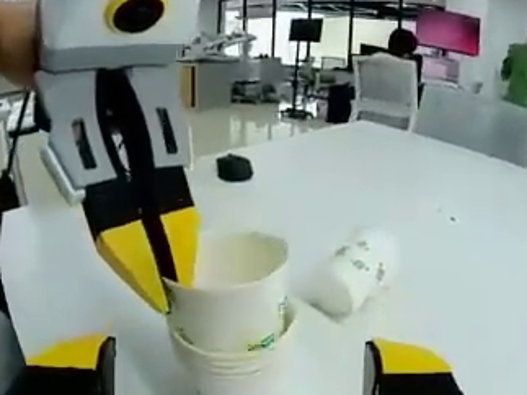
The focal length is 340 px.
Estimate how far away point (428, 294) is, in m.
0.337
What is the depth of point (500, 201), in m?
0.572
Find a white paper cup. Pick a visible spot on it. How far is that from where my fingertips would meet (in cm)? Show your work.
Where the fingertips would meet: at (264, 312), depth ≈ 12.8 cm
White paper cup: at (229, 312), depth ≈ 14.8 cm
Ahead = object depth - fingertip depth = 14.8 - 12.8 = 2.0 cm
Right of the fingertips ≈ -1.4 cm
Down from the fingertips ≈ 0.8 cm
Total distance = √(ahead² + right² + down²) = √(2.0² + (-1.4)² + 0.8²) = 2.6 cm
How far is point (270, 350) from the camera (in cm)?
16.0
